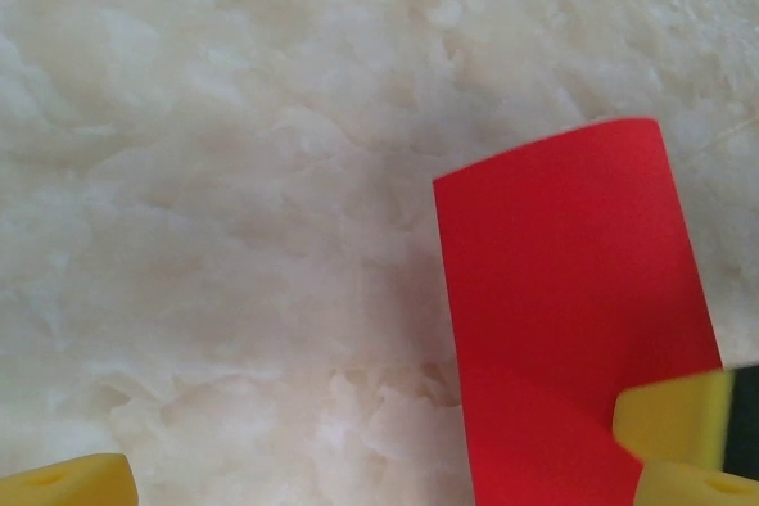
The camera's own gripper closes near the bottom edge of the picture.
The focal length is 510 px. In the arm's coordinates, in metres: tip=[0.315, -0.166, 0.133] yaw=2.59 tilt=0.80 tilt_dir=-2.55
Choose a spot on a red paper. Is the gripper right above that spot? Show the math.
Red paper: pixel (577, 297)
Going straight down, the gripper lands at: (267, 453)
Gap right in the picture ≈ 0.090 m
Gap up in the picture ≈ 0.054 m
Picture right, in the arm's axes = (cos(yaw), sin(yaw)) = (cos(2.59), sin(2.59)) = (-0.852, 0.524)
Picture up, in the arm's axes = (-sin(yaw), cos(yaw)) = (-0.524, -0.852)
Move = gap right × picture right + gap up × picture up = 0.090 × (-0.852, 0.524) + 0.054 × (-0.524, -0.852) = (-0.105, 0.001) m
New position = tip + move = (0.315, -0.166) + (-0.105, 0.001) = (0.210, -0.165) m
Distance to move = √((-0.105)² + 0.001²) = 0.105 m
Lined up (within 0.02 m)? 0.105 ≥ 0.02, so no
